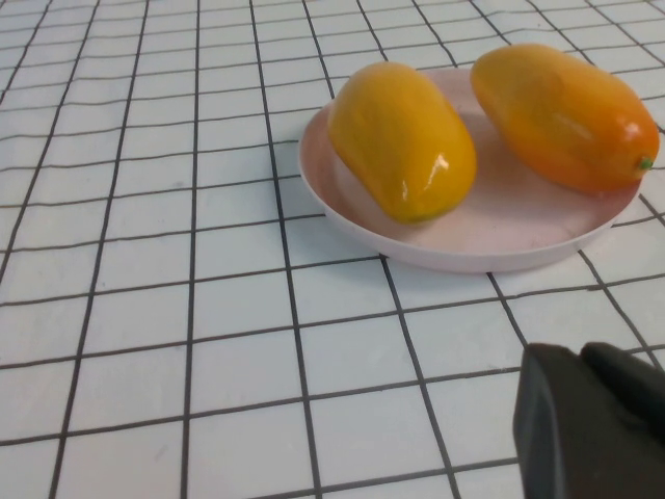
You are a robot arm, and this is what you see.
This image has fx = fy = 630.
1. Is the spot at (662,425) less than 20 centimetres from the camera?
[A] No [B] Yes
[B]
2. Is the spot at (152,20) less than 100 centimetres from the camera?
[A] Yes [B] No
[A]
3. Is the spot at (647,466) less than 3 centimetres from the camera?
[A] Yes [B] No
[B]
4. Is the spot at (454,135) less than 60 centimetres from the camera?
[A] Yes [B] No
[A]
5. Is the spot at (525,242) less than 50 centimetres from the camera?
[A] No [B] Yes
[B]
